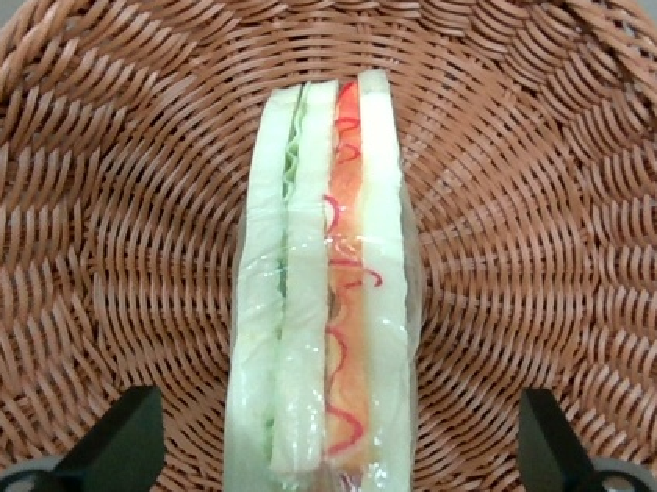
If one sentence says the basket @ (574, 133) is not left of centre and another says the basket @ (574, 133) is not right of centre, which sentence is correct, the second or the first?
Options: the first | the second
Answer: the first
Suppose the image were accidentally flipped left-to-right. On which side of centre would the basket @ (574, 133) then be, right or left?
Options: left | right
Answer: left
